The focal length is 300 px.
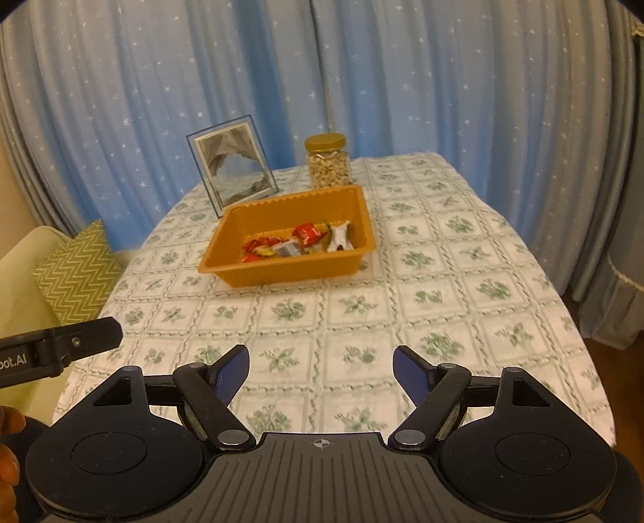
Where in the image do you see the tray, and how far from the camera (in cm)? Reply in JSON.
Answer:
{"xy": [225, 246], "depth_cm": 52.6}

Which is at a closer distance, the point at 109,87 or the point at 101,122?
the point at 109,87

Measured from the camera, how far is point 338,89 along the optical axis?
76.9 centimetres

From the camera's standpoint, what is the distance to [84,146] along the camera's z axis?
87.7 cm

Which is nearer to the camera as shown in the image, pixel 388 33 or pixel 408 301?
pixel 408 301

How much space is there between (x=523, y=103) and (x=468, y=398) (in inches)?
40.76

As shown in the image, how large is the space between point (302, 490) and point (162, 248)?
721mm

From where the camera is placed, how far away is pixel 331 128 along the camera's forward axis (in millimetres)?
859

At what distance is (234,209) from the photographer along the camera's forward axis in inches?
23.12

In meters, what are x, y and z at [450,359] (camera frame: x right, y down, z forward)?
(0.151, 0.095, 0.322)

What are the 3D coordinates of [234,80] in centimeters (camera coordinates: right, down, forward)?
(-27.4, -62.2, 76.8)

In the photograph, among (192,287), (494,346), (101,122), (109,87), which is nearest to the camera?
(494,346)

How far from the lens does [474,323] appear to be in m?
0.352

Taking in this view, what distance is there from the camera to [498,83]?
27.93 inches

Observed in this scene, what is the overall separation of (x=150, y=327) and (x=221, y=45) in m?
0.833

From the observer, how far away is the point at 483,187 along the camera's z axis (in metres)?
0.994

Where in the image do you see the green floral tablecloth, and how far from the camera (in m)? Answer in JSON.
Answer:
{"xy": [443, 282], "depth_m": 0.422}

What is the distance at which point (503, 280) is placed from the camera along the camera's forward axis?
15.63 inches

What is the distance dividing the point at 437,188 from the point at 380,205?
0.513 ft
